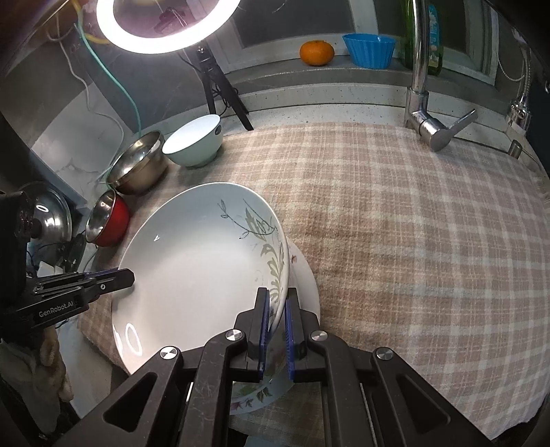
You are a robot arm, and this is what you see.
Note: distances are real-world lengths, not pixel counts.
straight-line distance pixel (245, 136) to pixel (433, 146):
309 millimeters
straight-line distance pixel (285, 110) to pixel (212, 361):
484 millimeters
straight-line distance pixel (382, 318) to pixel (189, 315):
168 millimeters
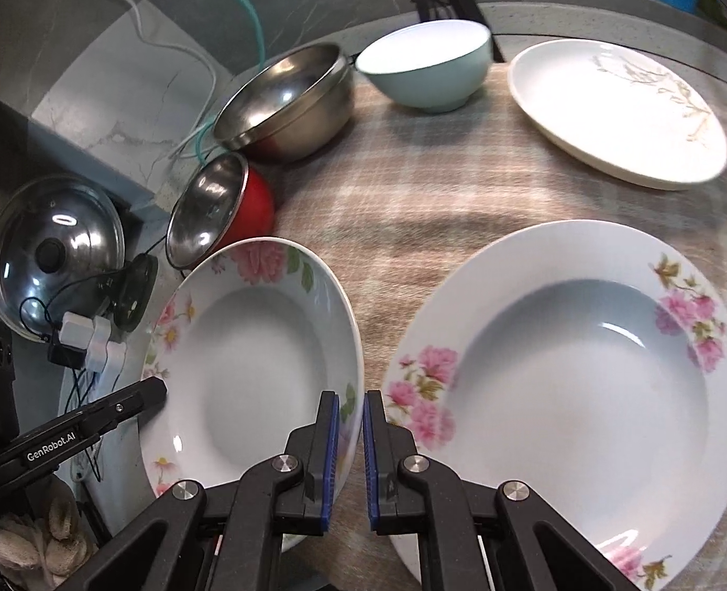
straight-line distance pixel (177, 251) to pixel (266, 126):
136 millimeters
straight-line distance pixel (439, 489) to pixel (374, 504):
16 millimeters
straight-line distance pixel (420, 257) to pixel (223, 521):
175 millimeters
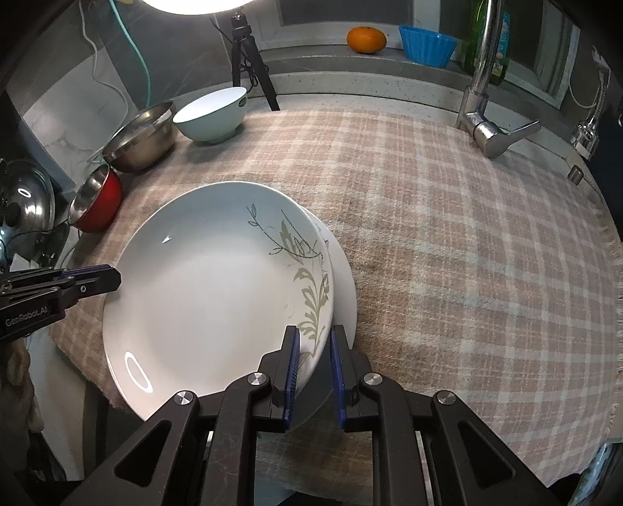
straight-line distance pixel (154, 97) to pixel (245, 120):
413 millimeters
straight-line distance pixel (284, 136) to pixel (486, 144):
258 millimeters
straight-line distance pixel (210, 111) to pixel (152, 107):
176 millimeters
